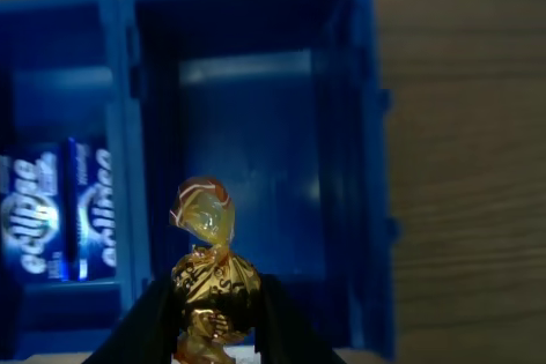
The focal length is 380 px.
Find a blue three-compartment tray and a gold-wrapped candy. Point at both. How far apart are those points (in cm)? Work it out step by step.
Blue three-compartment tray: pixel (211, 71), depth ≈ 22.6 cm
Gold-wrapped candy: pixel (214, 276), depth ≈ 8.3 cm
Difference in the image plane ≈ 7.9 cm
Depth difference = 22.6 − 8.3 = 14.3 cm
Distance = √(difference in the image plane² + depth difference²) = √(7.9² + 14.3²) = 16.3 cm
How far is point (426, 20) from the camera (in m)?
0.229
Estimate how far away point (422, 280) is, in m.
0.225
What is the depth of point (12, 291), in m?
0.213
